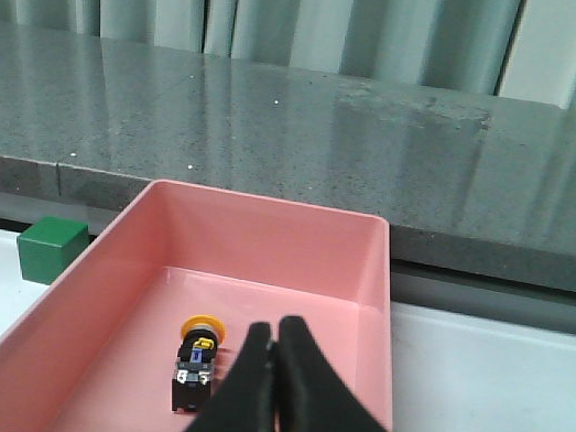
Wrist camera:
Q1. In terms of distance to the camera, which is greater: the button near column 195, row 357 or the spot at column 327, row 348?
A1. The spot at column 327, row 348.

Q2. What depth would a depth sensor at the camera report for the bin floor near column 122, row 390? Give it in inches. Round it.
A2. 17 inches.

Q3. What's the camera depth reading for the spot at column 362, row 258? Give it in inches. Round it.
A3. 22 inches.

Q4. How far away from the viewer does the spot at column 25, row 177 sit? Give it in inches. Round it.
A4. 23 inches.

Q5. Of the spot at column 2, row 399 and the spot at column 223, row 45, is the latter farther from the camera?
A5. Yes.

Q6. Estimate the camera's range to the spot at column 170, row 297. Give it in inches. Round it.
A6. 21 inches.

